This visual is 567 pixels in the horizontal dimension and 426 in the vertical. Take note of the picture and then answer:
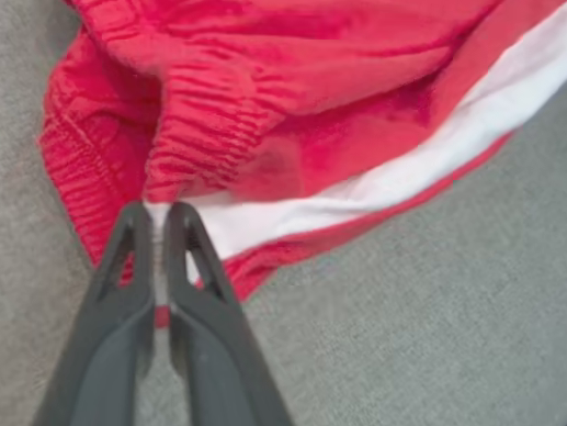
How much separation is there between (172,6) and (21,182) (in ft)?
0.256

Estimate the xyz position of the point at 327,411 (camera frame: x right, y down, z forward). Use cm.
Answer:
(1.4, 6.9, 19.8)

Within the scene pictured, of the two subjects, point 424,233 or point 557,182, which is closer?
point 424,233

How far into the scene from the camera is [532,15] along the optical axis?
0.691ft

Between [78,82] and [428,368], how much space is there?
0.540 ft

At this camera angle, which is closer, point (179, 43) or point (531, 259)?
point (179, 43)

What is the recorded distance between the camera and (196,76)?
0.450 ft

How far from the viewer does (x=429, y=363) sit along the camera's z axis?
221 mm

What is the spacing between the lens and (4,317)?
15.8 cm

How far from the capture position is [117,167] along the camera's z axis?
0.163 meters

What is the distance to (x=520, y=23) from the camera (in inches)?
8.21

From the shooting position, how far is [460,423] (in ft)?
0.724

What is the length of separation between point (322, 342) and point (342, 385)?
1.6 cm

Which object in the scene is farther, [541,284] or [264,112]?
[541,284]

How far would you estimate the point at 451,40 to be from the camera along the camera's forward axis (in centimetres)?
21.3

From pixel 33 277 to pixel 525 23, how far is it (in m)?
0.194

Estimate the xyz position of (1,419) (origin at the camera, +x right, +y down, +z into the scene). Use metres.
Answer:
(-0.083, 0.062, 0.151)

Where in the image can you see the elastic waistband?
[173, 122]
